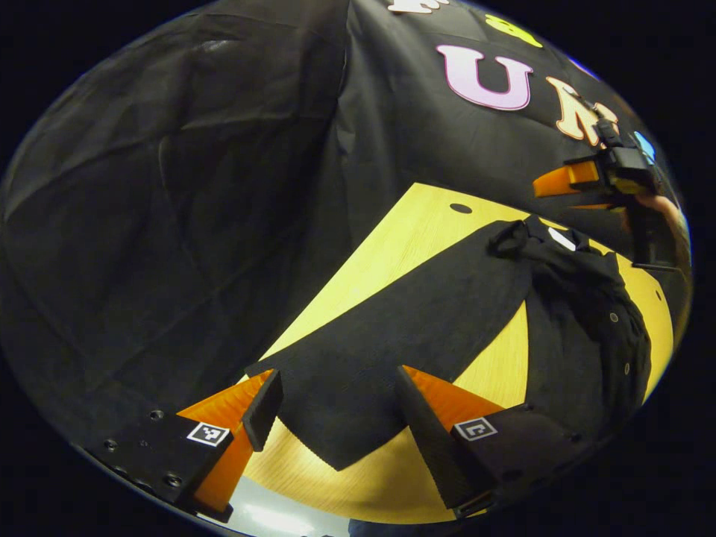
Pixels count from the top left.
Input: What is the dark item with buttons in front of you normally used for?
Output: It is a garment, normally worn on the body as clothing.
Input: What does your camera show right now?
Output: My camera shows a dark garment laid out on a light wooden table, with orange and black grippers around it and colorful letters on a black backdrop.
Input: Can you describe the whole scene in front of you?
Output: A dark garment with buttons is spread out on a yellow wood-grain table, with black fabric hanging behind it and colorful letters on the fabric. Orange and black gripper fingers with square black-and-white markers are at the bottom of my view. Another orange and black gripper is at the right, with part of a hand next to it.
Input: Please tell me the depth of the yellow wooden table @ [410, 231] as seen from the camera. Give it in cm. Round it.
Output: 37 cm
